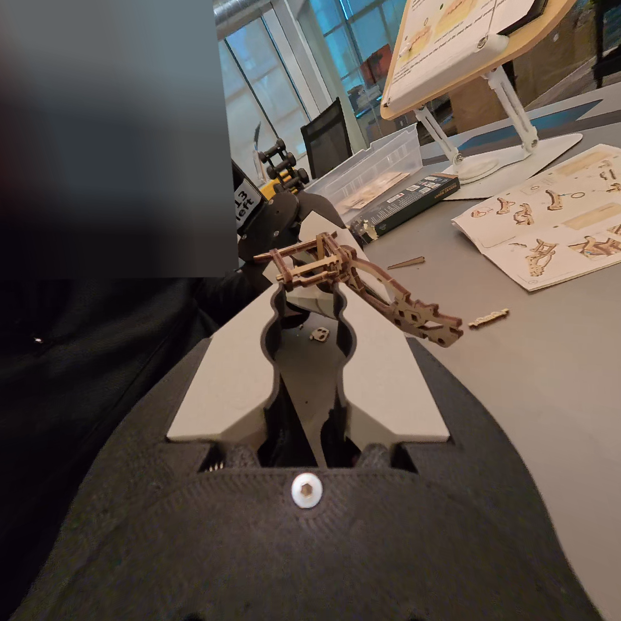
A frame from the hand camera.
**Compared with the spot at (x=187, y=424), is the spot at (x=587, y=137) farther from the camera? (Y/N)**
Y

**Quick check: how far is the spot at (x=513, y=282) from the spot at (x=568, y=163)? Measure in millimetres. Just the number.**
192

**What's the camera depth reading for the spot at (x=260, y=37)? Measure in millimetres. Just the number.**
4229

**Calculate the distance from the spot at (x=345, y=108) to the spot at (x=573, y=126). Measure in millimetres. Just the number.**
5406

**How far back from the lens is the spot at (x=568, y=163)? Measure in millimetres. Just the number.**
303

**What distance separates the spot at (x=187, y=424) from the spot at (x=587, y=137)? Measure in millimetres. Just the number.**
591

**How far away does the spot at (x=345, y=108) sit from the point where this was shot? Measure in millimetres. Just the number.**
4674

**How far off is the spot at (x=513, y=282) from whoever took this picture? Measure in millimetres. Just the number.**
242

